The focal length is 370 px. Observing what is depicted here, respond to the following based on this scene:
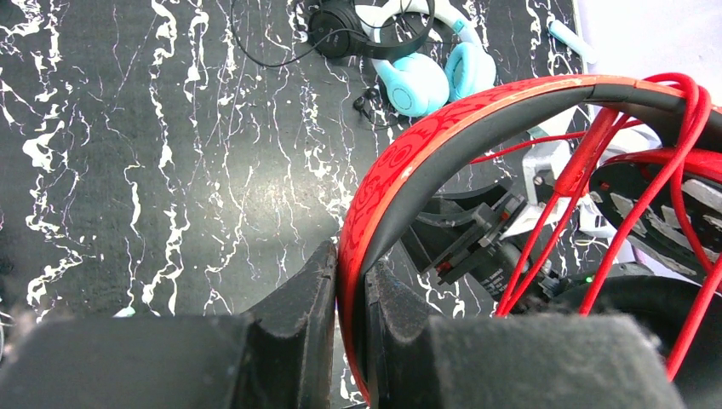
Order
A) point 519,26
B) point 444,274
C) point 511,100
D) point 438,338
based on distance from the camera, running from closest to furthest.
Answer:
point 438,338 → point 511,100 → point 444,274 → point 519,26

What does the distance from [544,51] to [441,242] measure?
523 mm

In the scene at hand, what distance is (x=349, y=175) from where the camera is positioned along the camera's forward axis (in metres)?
0.52

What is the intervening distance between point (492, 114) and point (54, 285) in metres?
0.47

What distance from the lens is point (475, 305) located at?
1.852 ft

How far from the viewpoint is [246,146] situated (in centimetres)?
47.2

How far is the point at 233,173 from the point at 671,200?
0.43m

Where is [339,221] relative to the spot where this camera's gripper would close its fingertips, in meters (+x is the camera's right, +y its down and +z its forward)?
(-0.018, 0.000, 0.355)

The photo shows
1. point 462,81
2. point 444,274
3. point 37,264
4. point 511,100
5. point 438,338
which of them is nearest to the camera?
point 438,338

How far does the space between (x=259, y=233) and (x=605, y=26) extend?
2.420 ft

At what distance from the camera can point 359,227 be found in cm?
11.3

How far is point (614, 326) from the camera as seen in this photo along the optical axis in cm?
3.3

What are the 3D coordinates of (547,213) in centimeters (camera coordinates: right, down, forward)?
(9.0, 0.3, 17.1)

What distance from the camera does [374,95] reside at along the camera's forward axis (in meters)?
0.54

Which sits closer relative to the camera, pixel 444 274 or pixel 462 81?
pixel 444 274

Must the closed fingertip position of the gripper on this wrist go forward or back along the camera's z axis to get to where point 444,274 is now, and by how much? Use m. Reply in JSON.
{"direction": "forward", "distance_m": 0.201}

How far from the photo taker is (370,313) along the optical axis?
86mm

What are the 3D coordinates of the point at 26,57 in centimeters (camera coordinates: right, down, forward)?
(-36.2, -16.6, 40.2)

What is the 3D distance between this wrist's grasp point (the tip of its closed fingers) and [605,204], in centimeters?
13.1

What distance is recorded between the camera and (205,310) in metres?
0.44

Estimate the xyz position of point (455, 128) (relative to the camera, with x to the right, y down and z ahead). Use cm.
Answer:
(2.9, -2.3, 10.7)

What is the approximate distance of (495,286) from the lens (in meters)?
0.32

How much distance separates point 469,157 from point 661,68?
722 mm

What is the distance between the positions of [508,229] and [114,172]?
16.67 inches

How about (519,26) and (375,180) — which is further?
(519,26)

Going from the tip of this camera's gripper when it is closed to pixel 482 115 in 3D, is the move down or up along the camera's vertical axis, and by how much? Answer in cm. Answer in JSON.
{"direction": "up", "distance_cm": 4.5}
